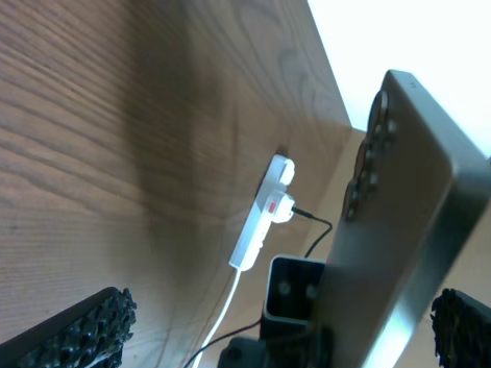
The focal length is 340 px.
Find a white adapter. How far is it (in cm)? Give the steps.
Position in the image: (274, 202)
Edge pixels: (247, 269), (292, 161)
Size in the image = √((292 - 247)² + (269 - 161)²) = 117 px
Physical size ≈ 20.9 cm
Distance = focal length · physical size / size in the image = 340 · 20.9 / 117 = 60.7 cm
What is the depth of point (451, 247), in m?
0.073
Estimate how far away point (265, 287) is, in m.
0.838
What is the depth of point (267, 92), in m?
0.487
